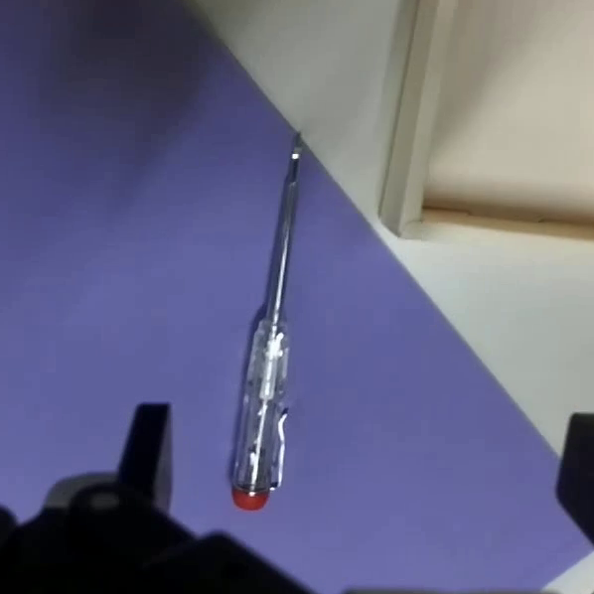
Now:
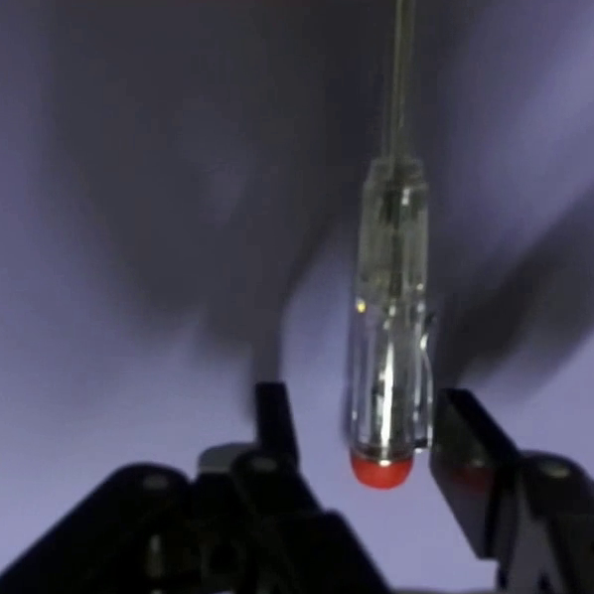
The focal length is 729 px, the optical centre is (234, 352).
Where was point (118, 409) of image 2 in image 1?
[90, 448]
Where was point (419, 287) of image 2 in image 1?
[280, 392]
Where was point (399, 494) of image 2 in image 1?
[258, 518]
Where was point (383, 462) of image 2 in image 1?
[251, 493]
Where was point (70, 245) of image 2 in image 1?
[79, 345]
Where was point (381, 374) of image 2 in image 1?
[255, 440]
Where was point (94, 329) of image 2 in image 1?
[85, 396]
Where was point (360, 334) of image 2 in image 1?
[244, 415]
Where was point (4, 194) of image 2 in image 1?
[46, 311]
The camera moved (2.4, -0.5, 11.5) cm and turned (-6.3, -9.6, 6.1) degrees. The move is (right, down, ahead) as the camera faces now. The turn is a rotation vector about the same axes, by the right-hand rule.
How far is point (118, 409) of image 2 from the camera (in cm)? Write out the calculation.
In image 1: (90, 448)
Lens distortion: small
Corrected for the turn = (90, 448) rotated by (6.3, 9.6, -6.1) degrees = (221, 374)
Shift in x = 221 − 118 = 103 px
Pixels from centre = 221 − 234 = -13 px
Depth = (focal length × move right − pixels from centre × move ahead) / shift = (729 × 2.4 − (-13) × 11.5) / 103 = (1749.6 − (-149.5)) / 103 = 1899.1 / 103 = 18.4 cm
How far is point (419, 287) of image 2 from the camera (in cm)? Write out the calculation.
In image 1: (280, 392)
Lens distortion: small
Corrected for the turn = (280, 392) rotated by (6.3, 9.6, -6.1) degrees = (405, 300)
Shift in x = 405 − 419 = -14 px
Pixels from centre = 405 − 234 = 171 px
Depth = (focal length × move right − pixels from centre × move ahead) / shift = (729 × 2.4 − 171 × 11.5) / (-14) = (1749.6 − 1966.5) / (-14) = -216.9 / (-14) = 15.5 cm
